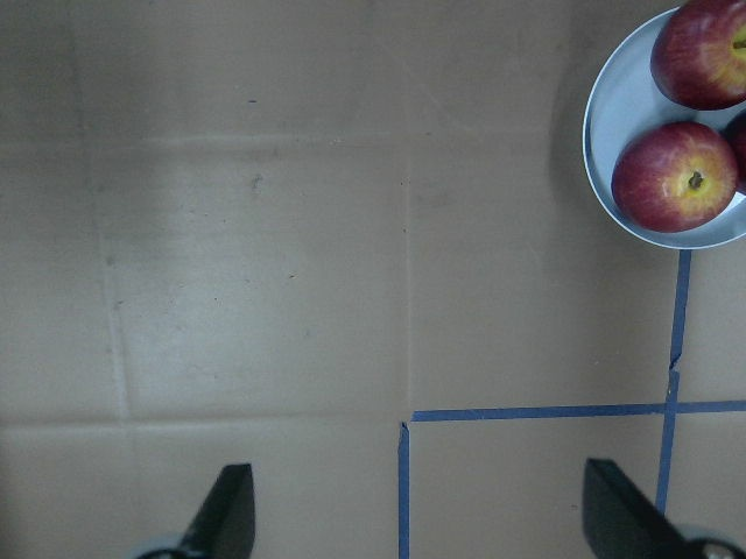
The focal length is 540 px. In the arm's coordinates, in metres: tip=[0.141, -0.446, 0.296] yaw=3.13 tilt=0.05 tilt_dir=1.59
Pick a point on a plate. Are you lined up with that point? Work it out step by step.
Plate: at (627, 105)
Going straight down, the gripper lands at: (390, 299)
Gap right in the image ≈ 0.185 m
Gap up in the image ≈ 0.153 m
Image right, in the arm's axes = (cos(yaw), sin(yaw)) = (cos(3.13), sin(3.13)) = (-1.000, 0.012)
Image up, in the arm's axes = (-sin(yaw), cos(yaw)) = (-0.012, -1.000)
Move = gap right × image right + gap up × image up = 0.185 × (-1.000, 0.012) + 0.153 × (-0.012, -1.000) = (-0.187, -0.151) m
New position = tip + move = (0.141, -0.446) + (-0.187, -0.151) = (-0.046, -0.597) m
Distance to move = √((-0.187)² + (-0.151)²) = 0.240 m
Lined up (within 0.02 m)? 0.240 ≥ 0.02, so no
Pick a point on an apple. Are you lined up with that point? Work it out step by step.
Apple: at (674, 177)
Going straight down, the gripper lands at: (390, 299)
Gap right in the image ≈ 0.193 m
Gap up in the image ≈ 0.094 m
Image right, in the arm's axes = (cos(yaw), sin(yaw)) = (cos(3.13), sin(3.13)) = (-1.000, 0.012)
Image up, in the arm's axes = (-sin(yaw), cos(yaw)) = (-0.012, -1.000)
Move = gap right × image right + gap up × image up = 0.193 × (-1.000, 0.012) + 0.094 × (-0.012, -1.000) = (-0.194, -0.092) m
New position = tip + move = (0.141, -0.446) + (-0.194, -0.092) = (-0.053, -0.538) m
Distance to move = √((-0.194)² + (-0.092)²) = 0.215 m
Lined up (within 0.02 m)? 0.215 ≥ 0.02, so no
